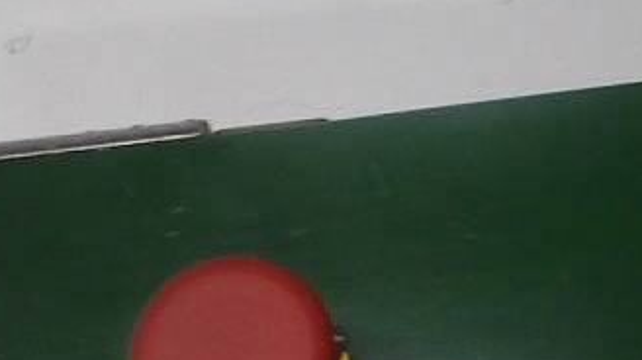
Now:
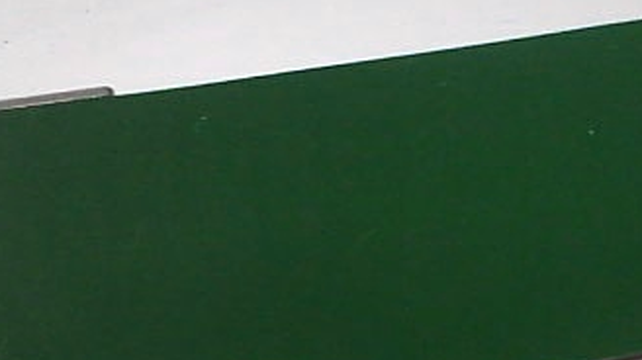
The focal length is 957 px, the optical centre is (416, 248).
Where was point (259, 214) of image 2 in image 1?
[400, 345]
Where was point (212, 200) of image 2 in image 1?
[341, 318]
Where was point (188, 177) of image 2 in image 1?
[310, 277]
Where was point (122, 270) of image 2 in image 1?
out of view
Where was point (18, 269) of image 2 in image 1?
out of view
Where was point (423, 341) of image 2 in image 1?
out of view
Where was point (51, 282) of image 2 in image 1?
out of view
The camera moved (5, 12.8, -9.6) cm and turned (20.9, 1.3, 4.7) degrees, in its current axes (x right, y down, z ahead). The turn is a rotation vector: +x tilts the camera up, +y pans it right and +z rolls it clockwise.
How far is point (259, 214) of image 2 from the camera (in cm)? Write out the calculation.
Same point in image 1: (400, 345)
Lens distortion: small
Without the rotation = (400, 345) rotated by (-20.9, -1.3, -4.7) degrees = (399, 731)
Disparity in y = 731 - 214 = 517 px
Pixels from centre = 731 - 248 = 483 px
Depth = (focal length * move down - pixels from centre * move ahead) / disparity = (957 * 12.8 - 483 * (-9.6)) / 517 = (12249.6 - (-4636.8)) / 517 = 16886.4 / 517 = 32.7 cm
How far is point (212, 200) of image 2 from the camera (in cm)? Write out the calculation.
Same point in image 1: (341, 318)
Lens distortion: small
Without the rotation = (341, 318) rotated by (-20.9, -1.3, -4.7) degrees = (332, 704)
Disparity in y = 704 - 200 = 504 px
Pixels from centre = 704 - 248 = 456 px
Depth = (focal length * move down - pixels from centre * move ahead) / disparity = (957 * 12.8 - 456 * (-9.6)) / 504 = (12249.6 - (-4377.6)) / 504 = 16627.2 / 504 = 33.0 cm
